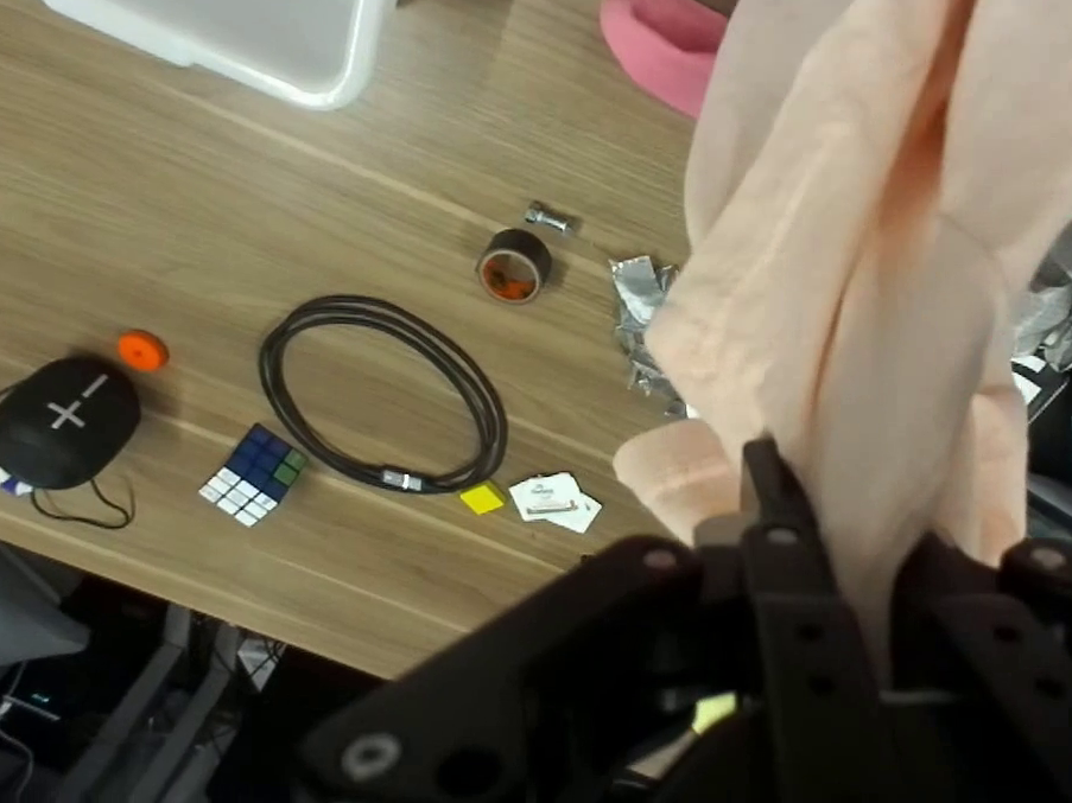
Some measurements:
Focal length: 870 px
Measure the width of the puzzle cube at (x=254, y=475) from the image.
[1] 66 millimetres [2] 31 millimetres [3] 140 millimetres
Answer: 1
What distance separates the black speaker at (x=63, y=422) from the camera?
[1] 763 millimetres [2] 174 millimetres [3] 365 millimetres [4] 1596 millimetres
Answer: 1
